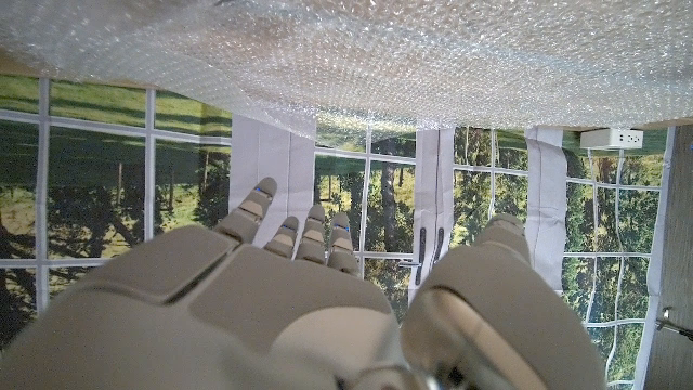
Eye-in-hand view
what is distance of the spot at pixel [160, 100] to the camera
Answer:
398 mm
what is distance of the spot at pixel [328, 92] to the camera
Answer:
385 mm
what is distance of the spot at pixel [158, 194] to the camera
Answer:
409 mm
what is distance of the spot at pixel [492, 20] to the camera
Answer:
208 mm
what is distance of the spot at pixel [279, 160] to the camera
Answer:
461 mm
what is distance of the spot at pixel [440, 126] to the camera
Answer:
558 mm
